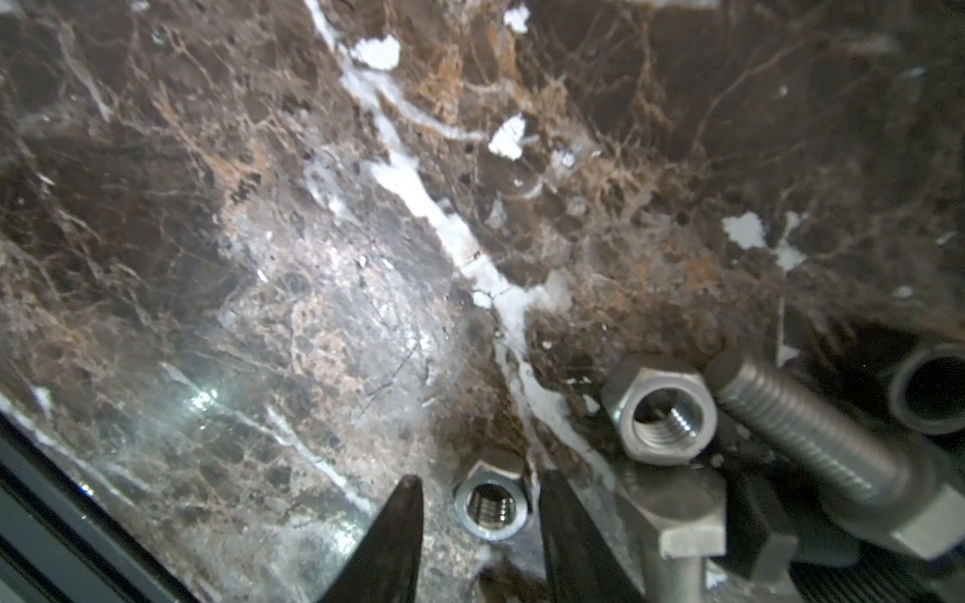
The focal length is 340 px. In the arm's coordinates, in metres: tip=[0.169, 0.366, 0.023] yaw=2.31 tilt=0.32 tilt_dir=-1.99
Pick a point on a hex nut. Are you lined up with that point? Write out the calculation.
Hex nut: pixel (661, 421)
Going straight down, the gripper lands at: (479, 492)
Offset right in the image ~ 0.049 m
Offset up in the image ~ 0.019 m
Image right, in the arm's axes = (cos(yaw), sin(yaw)) = (cos(2.31), sin(2.31)) = (-0.674, 0.739)
Image up, in the arm's axes = (-sin(yaw), cos(yaw)) = (-0.739, -0.674)
Move = offset right * image right + offset up * image up = 0.049 * (-0.674, 0.739) + 0.019 * (-0.739, -0.674) = (-0.047, 0.023) m
New position = tip + move = (0.169, 0.366) + (-0.047, 0.023) = (0.122, 0.389) m
Distance to move = sqrt((-0.047)**2 + 0.023**2) = 0.052 m
Lined up (within 0.02 m)? 0.052 >= 0.02, so no
